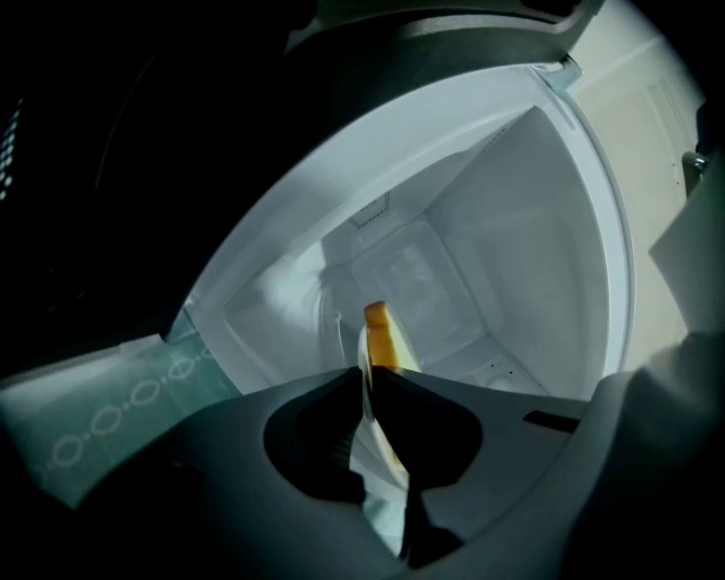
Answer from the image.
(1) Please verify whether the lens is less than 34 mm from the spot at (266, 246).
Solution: no
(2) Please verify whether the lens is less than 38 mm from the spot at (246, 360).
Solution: no
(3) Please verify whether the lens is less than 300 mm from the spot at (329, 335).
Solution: yes
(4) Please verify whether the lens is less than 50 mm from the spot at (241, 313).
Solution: no
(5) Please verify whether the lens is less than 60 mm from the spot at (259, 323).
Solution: no
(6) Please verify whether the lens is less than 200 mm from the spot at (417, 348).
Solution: no
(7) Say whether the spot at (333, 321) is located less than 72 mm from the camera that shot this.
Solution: no
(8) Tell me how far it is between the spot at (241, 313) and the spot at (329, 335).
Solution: 82 mm
